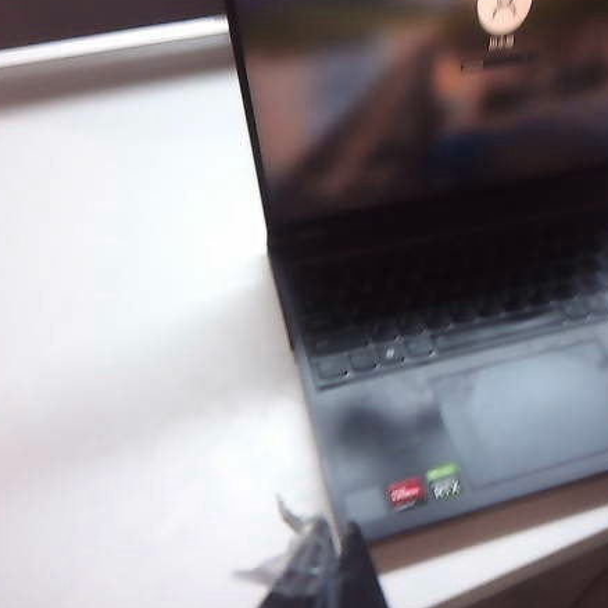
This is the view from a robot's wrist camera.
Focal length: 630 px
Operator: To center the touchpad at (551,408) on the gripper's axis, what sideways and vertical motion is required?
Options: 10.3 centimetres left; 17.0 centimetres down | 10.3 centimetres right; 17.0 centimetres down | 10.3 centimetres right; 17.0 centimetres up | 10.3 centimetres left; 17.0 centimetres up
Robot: 10.3 centimetres right; 17.0 centimetres down
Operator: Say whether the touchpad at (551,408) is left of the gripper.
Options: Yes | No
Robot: No
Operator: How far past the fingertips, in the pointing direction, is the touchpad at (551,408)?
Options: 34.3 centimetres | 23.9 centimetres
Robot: 23.9 centimetres
